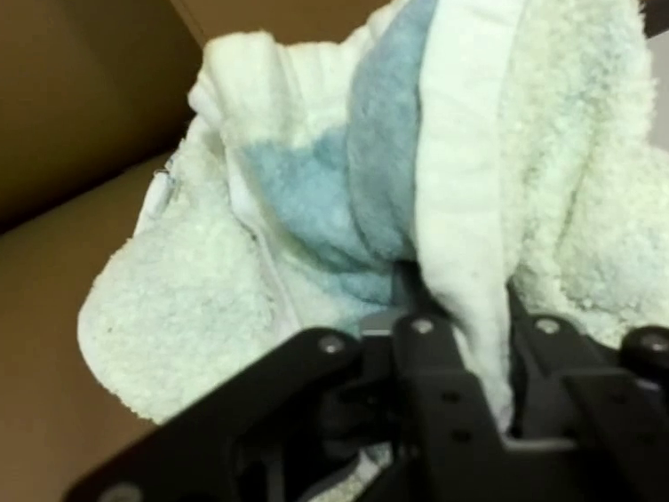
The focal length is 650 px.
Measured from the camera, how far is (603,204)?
158 millimetres

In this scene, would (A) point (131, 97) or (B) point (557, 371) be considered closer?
(B) point (557, 371)

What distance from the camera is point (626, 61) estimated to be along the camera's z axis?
150 millimetres

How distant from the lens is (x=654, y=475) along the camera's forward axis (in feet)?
0.264

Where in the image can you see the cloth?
(376, 152)

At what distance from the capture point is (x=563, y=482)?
0.090 metres

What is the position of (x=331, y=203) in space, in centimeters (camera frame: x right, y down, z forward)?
(-0.1, -1.2, 17.2)

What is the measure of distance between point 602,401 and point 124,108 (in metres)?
0.594

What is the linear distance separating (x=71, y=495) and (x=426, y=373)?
54 mm

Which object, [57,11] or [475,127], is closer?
[475,127]

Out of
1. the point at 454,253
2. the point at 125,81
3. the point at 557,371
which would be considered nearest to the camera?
the point at 557,371

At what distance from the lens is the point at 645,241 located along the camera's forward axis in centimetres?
15.6

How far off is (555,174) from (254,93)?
0.263ft

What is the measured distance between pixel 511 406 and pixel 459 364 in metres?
0.023

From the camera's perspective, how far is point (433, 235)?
0.139m

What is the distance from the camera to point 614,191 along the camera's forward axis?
0.158m

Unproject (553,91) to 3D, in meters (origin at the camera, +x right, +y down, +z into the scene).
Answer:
(0.051, -0.037, 0.152)

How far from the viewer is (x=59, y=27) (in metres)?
0.555
